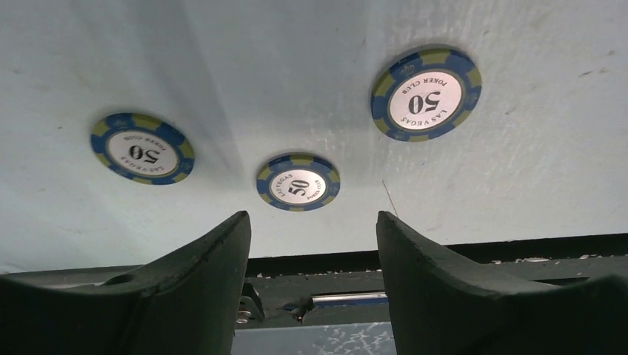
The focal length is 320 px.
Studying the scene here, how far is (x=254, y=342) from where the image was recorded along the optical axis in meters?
0.368

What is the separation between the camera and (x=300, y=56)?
10.5 centimetres

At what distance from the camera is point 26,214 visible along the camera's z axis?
0.166 meters

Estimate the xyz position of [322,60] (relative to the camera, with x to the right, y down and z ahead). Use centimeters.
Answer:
(0.2, -4.0, 10.7)

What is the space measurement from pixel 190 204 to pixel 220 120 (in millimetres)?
61

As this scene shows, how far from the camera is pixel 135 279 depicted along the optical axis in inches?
2.86

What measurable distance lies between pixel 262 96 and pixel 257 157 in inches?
1.26

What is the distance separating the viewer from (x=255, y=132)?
13.0 centimetres

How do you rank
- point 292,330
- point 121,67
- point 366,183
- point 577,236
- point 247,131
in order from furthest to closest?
point 292,330 > point 577,236 > point 366,183 > point 247,131 > point 121,67

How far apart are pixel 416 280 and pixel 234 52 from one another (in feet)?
0.293

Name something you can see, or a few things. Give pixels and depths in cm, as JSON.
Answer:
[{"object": "worktop", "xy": [296, 58], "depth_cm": 10.6}, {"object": "loose chips", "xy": [298, 181], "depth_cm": 15.1}]

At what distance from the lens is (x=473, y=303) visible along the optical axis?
0.056 m

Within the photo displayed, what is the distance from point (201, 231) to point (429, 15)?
0.157 metres

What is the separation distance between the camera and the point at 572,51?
108mm

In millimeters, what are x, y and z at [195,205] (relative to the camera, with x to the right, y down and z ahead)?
(-63, 14, 167)

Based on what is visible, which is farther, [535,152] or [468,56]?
[535,152]

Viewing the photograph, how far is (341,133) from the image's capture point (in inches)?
5.20

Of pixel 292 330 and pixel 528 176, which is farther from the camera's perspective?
pixel 292 330
